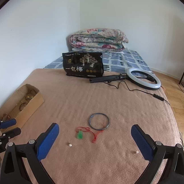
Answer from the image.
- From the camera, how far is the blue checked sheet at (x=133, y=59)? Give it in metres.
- That's 0.867 m.
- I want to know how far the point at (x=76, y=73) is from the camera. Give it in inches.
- The camera is 19.9 in from the point at (x=76, y=73).
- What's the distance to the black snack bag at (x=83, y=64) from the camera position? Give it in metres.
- Roughly 0.463 m from the viewpoint.
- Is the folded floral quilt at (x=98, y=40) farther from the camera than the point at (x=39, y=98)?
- yes
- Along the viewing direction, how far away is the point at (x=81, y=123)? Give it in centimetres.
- I'd say 28.3 cm.
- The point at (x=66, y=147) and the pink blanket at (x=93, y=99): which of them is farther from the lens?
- The pink blanket at (x=93, y=99) is more distant.
